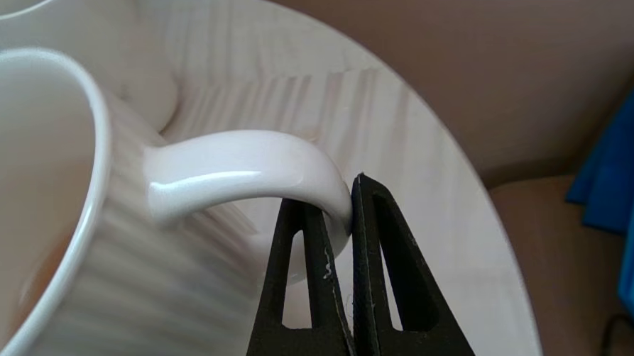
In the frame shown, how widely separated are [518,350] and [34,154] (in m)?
0.18

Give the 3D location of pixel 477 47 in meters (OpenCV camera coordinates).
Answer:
(0.152, -0.125, 0.450)

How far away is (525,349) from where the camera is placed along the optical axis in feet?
0.56

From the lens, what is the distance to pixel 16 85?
0.11 m

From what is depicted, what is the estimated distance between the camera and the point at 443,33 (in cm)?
43.7

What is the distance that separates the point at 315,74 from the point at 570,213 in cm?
38.8

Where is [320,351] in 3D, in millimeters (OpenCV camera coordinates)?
(0, 29, 75)

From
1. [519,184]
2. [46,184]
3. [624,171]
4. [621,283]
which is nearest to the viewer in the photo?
[46,184]

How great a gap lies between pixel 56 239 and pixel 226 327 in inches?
2.80

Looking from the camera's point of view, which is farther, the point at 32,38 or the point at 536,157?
the point at 536,157

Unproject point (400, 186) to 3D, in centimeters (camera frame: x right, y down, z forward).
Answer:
(4.0, 0.4, 22.5)

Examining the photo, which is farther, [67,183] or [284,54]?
[284,54]

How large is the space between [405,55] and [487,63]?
0.08 m

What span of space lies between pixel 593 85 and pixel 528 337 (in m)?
0.40

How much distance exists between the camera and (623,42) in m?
0.44

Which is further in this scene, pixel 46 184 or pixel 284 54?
pixel 284 54

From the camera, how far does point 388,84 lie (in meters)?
0.27

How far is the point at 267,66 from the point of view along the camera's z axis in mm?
295

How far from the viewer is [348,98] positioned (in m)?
0.27

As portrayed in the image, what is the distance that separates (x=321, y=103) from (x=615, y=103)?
40.3 cm

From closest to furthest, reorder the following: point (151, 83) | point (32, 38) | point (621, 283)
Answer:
point (32, 38), point (151, 83), point (621, 283)

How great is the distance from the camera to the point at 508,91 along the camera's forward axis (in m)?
0.50

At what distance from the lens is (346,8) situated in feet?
1.37
